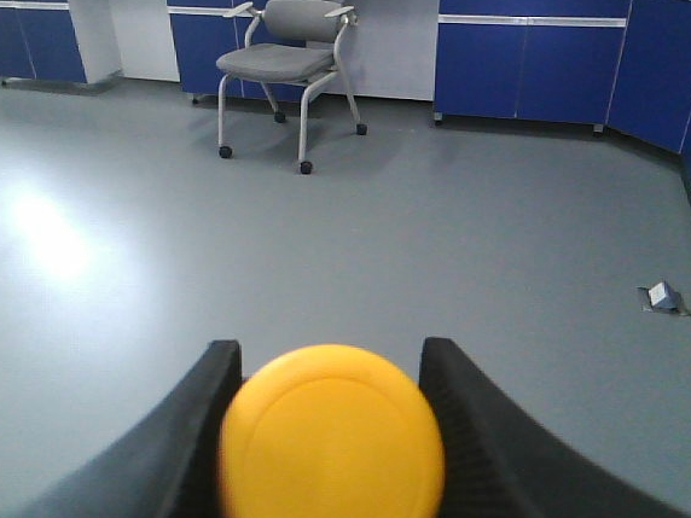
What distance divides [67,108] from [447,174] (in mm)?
2357

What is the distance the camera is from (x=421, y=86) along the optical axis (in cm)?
333.5

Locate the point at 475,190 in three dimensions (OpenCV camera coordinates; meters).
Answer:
(0.524, -0.279, 2.419)

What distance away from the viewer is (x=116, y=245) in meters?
2.141

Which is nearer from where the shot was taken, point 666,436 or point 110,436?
point 666,436

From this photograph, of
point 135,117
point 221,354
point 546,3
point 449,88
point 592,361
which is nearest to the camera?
point 221,354

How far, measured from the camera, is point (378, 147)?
2858 mm

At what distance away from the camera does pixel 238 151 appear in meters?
2.840

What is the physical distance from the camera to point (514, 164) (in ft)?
8.619

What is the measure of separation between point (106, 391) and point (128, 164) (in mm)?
1499

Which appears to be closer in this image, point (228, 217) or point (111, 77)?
point (228, 217)

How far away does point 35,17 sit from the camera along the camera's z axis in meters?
3.480

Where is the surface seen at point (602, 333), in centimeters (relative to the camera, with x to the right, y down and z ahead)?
(67.8, 19.7, 161.8)

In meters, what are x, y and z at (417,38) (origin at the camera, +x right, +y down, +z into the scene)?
(0.387, -1.193, 3.193)

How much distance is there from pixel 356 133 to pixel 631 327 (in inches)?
69.66

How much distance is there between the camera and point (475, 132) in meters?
3.006

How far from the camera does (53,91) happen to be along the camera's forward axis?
3.836 m

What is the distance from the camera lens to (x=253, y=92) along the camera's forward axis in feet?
10.819

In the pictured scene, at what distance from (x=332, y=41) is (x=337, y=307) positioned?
5.289 ft

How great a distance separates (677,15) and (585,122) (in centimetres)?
61.6

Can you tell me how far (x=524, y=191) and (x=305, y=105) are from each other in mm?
992

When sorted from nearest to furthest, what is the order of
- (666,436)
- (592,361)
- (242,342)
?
(666,436) → (592,361) → (242,342)

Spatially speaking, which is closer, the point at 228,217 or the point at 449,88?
the point at 228,217
